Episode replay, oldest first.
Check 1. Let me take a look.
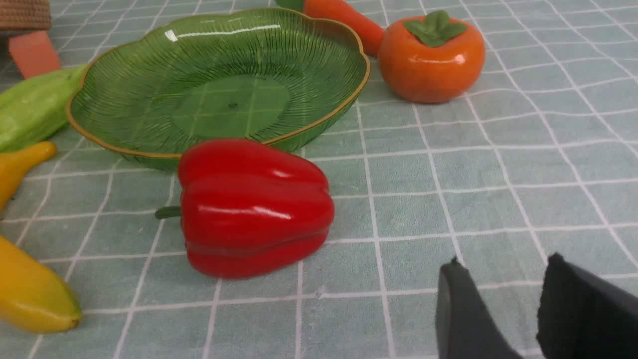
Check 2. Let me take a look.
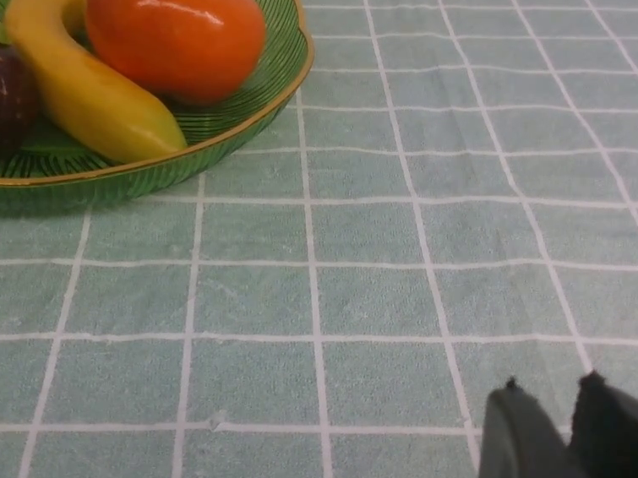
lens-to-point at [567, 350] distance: 288 millimetres
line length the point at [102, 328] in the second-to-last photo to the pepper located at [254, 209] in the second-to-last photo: 111 millimetres
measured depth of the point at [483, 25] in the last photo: 491 millimetres
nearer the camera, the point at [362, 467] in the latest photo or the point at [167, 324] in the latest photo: the point at [362, 467] in the latest photo
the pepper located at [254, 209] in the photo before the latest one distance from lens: 232 millimetres
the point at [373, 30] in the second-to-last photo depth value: 451 millimetres
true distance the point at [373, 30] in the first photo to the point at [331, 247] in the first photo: 261 millimetres
